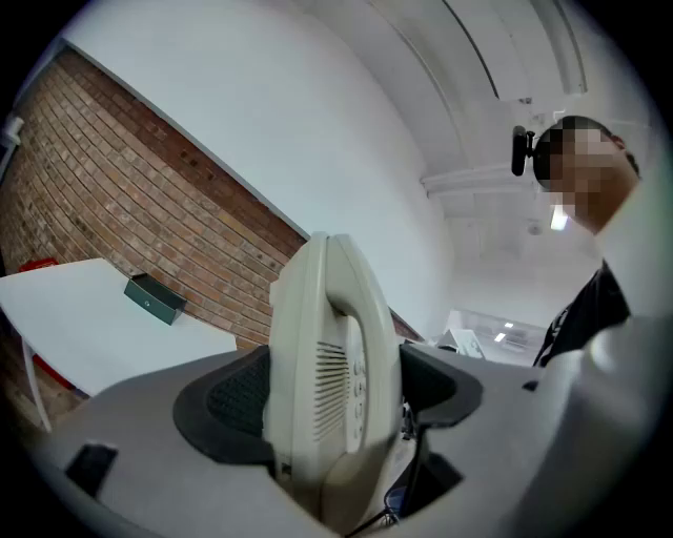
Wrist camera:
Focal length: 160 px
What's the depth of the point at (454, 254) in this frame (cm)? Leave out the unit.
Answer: 260.9
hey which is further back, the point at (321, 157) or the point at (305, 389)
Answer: point at (321, 157)
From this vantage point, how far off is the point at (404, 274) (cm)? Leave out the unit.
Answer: 145.9
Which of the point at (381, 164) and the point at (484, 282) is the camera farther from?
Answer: point at (484, 282)
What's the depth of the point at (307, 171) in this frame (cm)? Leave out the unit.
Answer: 75.5
